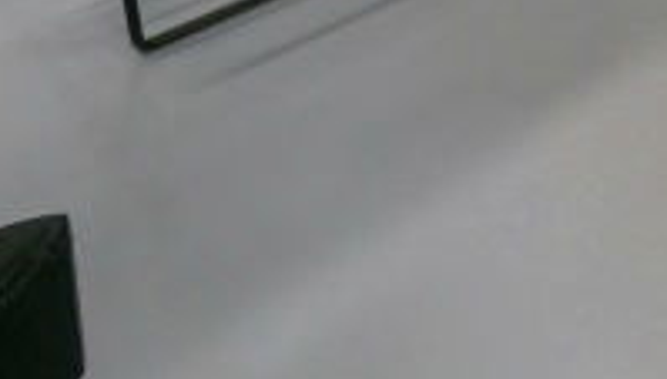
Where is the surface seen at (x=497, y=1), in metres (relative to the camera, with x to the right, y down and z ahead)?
(0.062, -0.071, 0.276)

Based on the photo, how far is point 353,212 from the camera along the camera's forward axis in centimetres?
20.5

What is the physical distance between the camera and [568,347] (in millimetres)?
183

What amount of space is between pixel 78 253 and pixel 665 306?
0.16 metres

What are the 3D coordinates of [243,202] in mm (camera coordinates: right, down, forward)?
(-25, 4, 204)

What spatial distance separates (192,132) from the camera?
22.0cm

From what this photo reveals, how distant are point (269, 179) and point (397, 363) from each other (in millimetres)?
66

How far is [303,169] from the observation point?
0.21 meters

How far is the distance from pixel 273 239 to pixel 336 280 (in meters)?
0.02

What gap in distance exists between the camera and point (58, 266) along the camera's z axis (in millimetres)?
85

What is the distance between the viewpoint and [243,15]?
0.847ft

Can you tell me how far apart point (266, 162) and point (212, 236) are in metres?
0.03

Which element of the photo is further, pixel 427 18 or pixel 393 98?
pixel 427 18

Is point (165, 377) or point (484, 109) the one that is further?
point (484, 109)

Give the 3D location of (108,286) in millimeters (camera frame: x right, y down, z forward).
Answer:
(-57, 25, 184)

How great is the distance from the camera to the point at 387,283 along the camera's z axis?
0.19m

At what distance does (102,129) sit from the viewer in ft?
0.71

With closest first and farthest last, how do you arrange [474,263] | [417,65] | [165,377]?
[165,377] < [474,263] < [417,65]

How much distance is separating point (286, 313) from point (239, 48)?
0.10 meters

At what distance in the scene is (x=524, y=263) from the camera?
19.9 cm

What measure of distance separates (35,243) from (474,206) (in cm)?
14.9

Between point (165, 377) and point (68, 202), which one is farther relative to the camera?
point (68, 202)

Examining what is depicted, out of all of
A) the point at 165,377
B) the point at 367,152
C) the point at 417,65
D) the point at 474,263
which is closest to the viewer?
the point at 165,377
